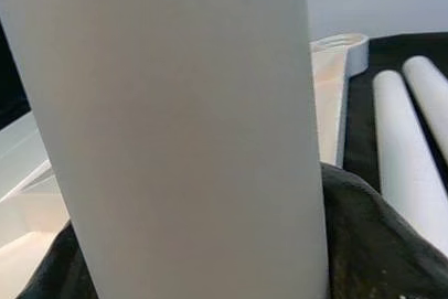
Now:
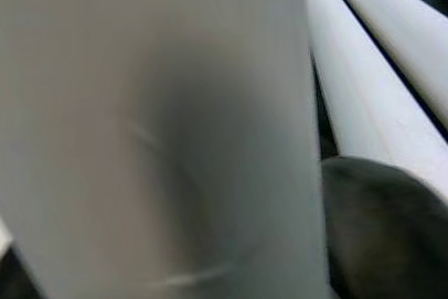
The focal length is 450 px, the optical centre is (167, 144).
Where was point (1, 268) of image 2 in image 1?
on the gripper
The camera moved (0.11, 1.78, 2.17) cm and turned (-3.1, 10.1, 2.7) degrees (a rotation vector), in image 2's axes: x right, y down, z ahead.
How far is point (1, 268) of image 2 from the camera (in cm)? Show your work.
In image 1: it moves with the camera, so can't triangulate
Depth ≈ 6.3 cm
